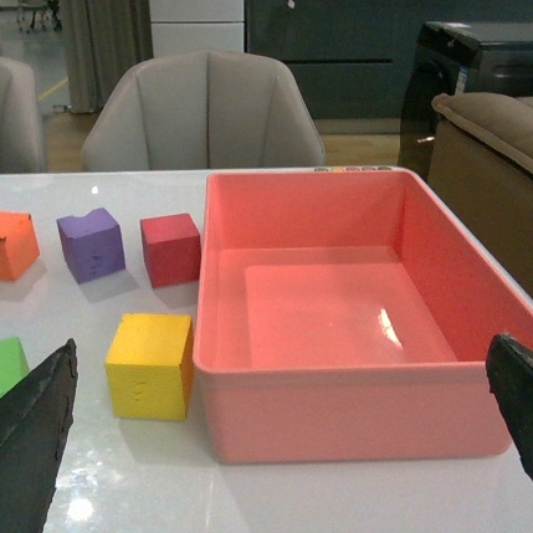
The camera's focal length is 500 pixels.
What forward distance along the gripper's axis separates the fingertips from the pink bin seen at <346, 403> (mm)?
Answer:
158
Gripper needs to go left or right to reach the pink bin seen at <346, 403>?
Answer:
right
